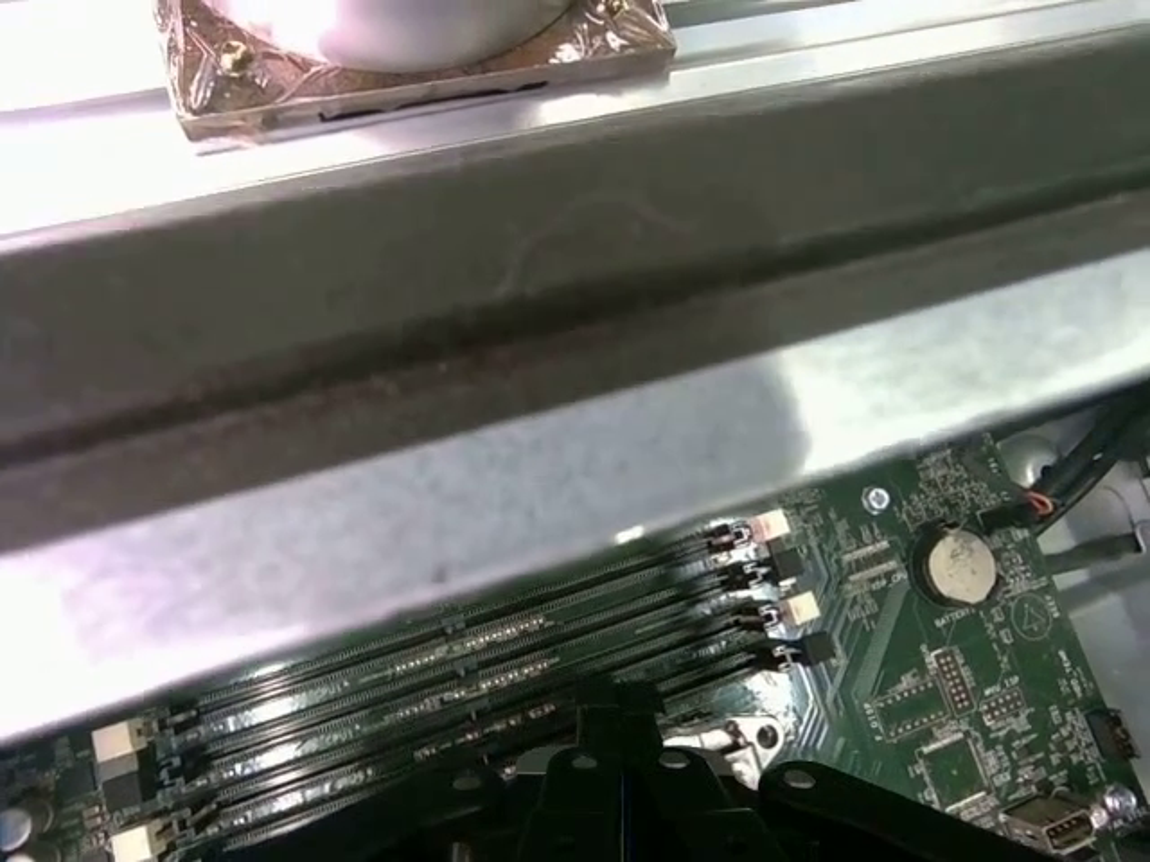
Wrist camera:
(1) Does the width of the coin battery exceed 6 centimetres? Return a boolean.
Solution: false
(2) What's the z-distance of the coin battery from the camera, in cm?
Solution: 19.0
